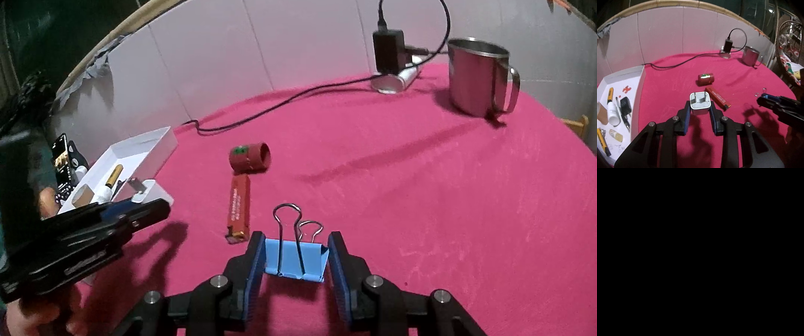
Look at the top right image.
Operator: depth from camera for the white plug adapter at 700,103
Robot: Maybe 10 centimetres.
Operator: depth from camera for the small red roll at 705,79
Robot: Maybe 21 centimetres.
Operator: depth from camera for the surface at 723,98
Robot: Maybe 18 centimetres.
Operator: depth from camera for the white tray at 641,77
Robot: Maybe 19 centimetres.
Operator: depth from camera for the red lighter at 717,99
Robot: Maybe 18 centimetres.
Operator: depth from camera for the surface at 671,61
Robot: Maybe 31 centimetres.
